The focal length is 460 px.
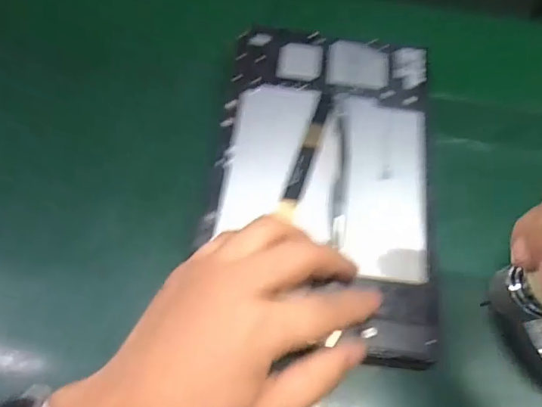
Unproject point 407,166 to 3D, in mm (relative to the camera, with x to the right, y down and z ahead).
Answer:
(94, -25, 320)

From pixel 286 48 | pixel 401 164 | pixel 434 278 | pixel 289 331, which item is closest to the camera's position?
pixel 289 331

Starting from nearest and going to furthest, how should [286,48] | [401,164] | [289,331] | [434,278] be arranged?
[289,331]
[434,278]
[401,164]
[286,48]

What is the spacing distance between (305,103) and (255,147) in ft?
0.174

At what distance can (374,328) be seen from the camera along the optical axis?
26.9 centimetres

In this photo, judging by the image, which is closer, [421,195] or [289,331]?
[289,331]

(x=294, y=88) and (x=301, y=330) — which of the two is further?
(x=294, y=88)

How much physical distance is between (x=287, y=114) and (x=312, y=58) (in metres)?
0.056

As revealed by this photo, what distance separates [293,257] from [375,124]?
14.4cm

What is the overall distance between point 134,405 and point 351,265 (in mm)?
134

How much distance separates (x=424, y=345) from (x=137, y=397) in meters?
0.163

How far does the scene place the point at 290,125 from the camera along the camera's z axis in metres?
0.331

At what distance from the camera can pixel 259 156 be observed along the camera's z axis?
0.319 metres

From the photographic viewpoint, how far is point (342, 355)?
0.786ft

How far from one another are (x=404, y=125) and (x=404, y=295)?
0.406 feet

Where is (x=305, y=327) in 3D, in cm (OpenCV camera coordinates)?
(1.6, 5.7, 21.3)

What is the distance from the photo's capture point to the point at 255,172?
0.313 meters

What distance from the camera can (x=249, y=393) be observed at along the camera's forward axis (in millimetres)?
202

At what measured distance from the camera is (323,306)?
224mm

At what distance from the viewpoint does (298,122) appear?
0.332 m

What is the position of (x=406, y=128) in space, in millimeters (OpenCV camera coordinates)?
(97, -53, 333)

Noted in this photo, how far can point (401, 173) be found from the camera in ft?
1.044

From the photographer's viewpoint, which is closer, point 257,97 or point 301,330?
point 301,330
